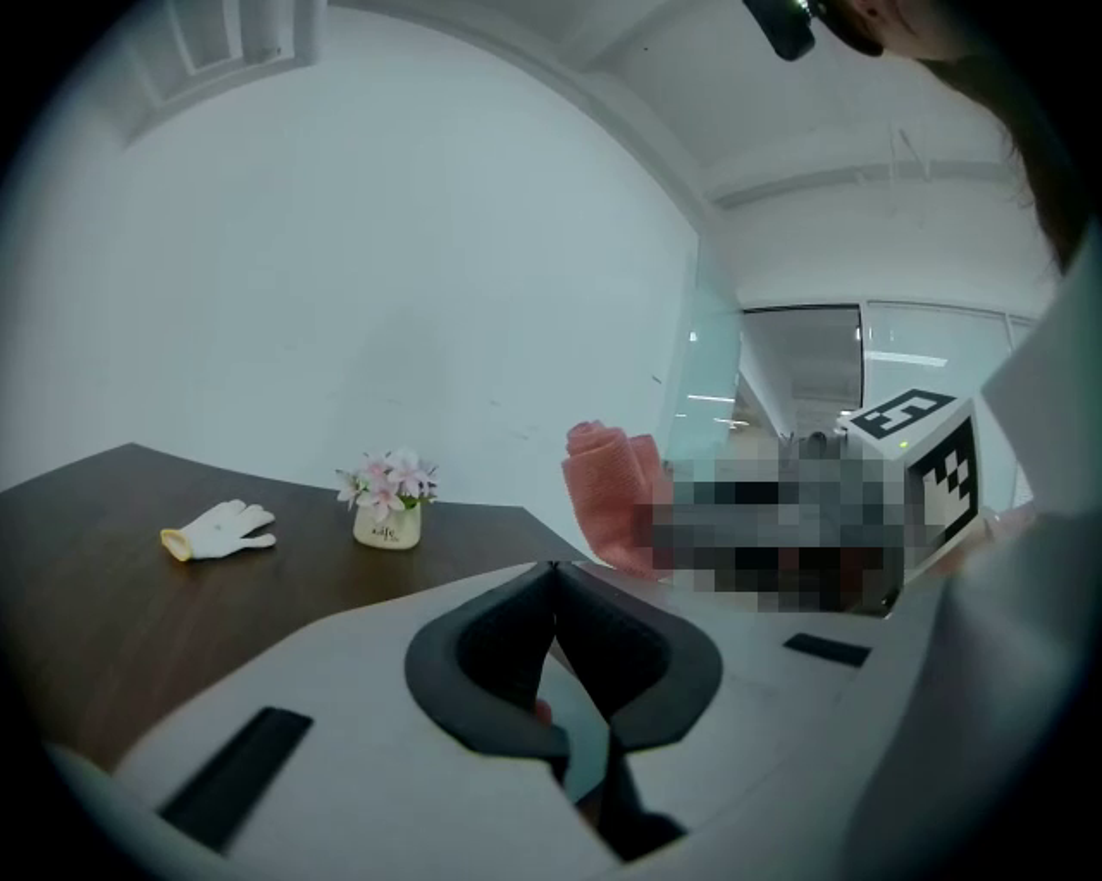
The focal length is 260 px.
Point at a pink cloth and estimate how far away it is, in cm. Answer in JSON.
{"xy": [613, 472], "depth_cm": 14.3}
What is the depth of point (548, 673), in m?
0.246
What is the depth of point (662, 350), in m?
1.306
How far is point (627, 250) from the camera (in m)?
1.077
